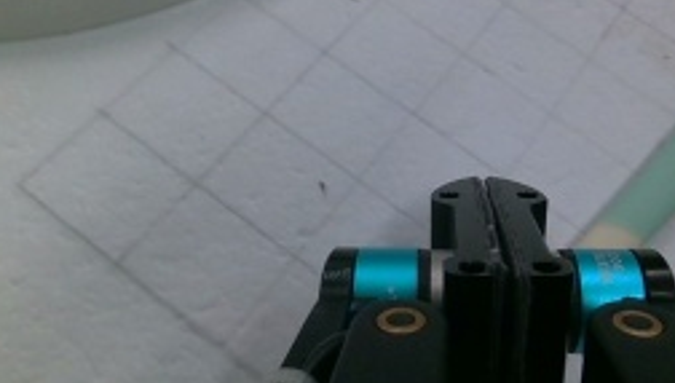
farther target (the spot at pixel (191, 282), the spot at pixel (646, 76)): the spot at pixel (646, 76)
viewer distance to the spot at pixel (555, 180): 11.8 centimetres
point-to-point distance the spot at pixel (191, 282)–the spot at pixel (368, 148): 4.2 centimetres
estimated depth of the spot at pixel (148, 143): 11.9 centimetres
the spot at pixel (22, 271) depth from viewpoint: 10.9 centimetres
viewer distance to the spot at pixel (368, 148): 12.0 centimetres
